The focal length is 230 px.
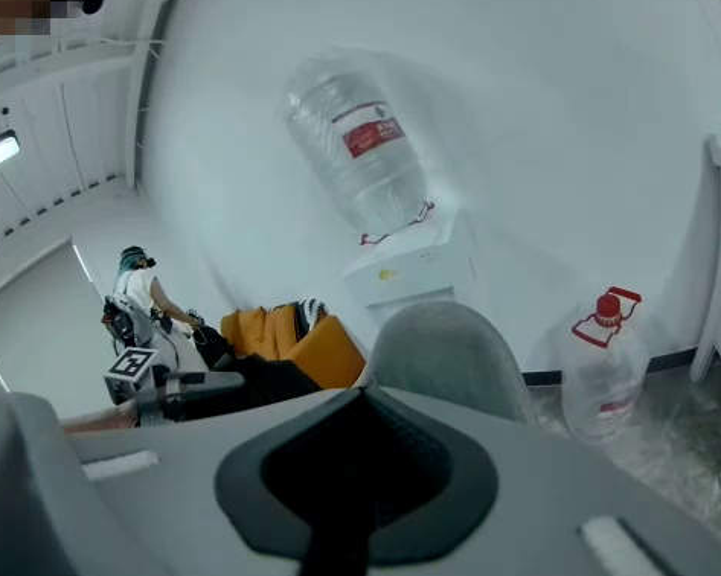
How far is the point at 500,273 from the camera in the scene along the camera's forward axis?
713 millimetres

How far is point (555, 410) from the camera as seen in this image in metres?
0.744

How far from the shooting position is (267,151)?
3.052 ft

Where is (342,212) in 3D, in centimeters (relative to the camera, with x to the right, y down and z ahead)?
(-5.2, -21.0, 62.0)

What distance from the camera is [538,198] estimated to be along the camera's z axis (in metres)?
0.528

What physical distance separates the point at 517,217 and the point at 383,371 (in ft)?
1.910

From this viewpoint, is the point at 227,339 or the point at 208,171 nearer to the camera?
the point at 208,171

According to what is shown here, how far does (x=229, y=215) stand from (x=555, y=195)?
66.49 inches

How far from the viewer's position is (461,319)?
0.351m

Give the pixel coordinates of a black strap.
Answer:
[328,556]

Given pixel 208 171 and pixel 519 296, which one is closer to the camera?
pixel 519 296

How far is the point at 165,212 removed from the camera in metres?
2.097

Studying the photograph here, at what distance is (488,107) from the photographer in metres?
0.466

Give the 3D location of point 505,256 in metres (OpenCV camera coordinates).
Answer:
(0.473, -0.099, 0.673)

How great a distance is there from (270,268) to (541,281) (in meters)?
1.428

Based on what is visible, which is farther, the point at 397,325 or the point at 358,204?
the point at 358,204

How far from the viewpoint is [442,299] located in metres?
0.527

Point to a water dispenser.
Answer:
(406, 258)

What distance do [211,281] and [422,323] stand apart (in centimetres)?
250.4
